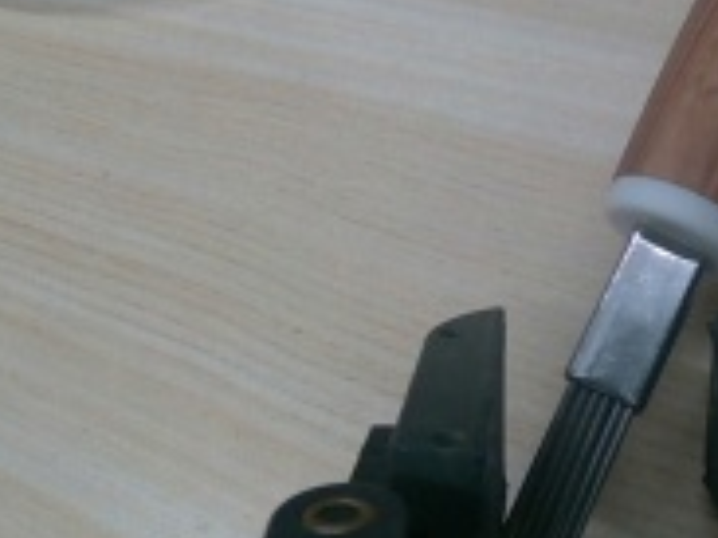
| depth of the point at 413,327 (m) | 0.132 |
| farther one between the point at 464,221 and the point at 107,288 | point at 107,288 |
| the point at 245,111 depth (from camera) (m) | 0.162 |
